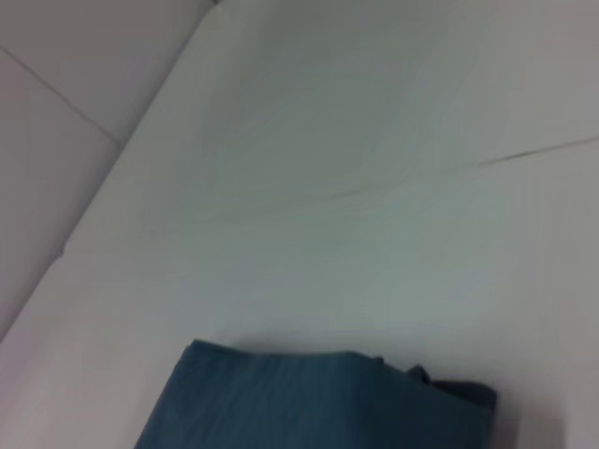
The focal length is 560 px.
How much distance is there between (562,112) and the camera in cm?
37.8

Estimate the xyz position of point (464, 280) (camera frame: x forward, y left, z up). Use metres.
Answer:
(0.346, -0.097, -0.032)

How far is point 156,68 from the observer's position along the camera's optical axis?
105.1cm

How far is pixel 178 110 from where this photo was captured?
0.898 m

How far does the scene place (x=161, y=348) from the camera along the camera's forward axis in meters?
0.517

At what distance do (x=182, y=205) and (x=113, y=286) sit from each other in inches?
4.86

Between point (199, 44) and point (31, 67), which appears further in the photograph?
point (199, 44)

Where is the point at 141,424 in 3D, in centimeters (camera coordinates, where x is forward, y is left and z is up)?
(46.6, 13.3, -16.1)

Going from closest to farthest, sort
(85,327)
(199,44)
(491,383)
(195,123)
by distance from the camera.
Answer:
(491,383), (85,327), (195,123), (199,44)

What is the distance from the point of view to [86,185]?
930 mm

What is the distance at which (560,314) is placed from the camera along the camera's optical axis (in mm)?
294

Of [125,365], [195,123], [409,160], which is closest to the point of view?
[409,160]

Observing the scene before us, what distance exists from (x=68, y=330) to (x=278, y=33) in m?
0.489

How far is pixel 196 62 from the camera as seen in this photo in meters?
0.995

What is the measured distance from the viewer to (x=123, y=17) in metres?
1.006

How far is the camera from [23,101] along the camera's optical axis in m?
0.866

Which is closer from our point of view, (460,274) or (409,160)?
(460,274)

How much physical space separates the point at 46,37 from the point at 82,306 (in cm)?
46.9

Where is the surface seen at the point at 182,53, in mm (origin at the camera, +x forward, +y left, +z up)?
(1087, 234, 331)

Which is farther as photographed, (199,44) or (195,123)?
(199,44)

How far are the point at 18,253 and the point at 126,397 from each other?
441 mm

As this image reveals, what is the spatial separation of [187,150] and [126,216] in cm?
12.3

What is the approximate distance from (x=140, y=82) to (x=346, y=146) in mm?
630
